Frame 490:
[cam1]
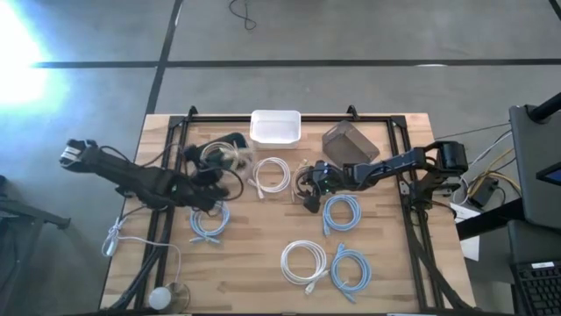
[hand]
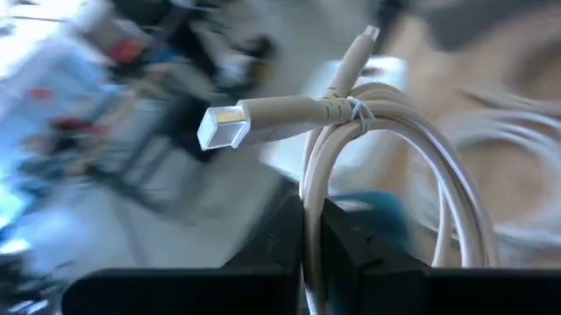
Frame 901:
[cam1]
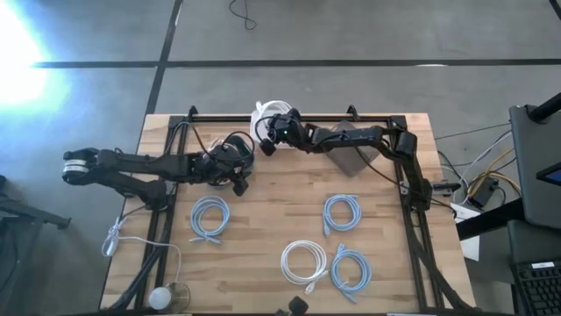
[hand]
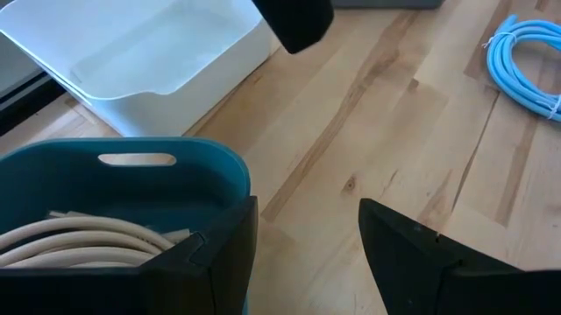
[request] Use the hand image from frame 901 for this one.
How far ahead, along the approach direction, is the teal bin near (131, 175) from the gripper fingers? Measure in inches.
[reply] 3.2
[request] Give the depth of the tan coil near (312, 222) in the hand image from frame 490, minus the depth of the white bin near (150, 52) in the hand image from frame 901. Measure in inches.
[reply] -8.3
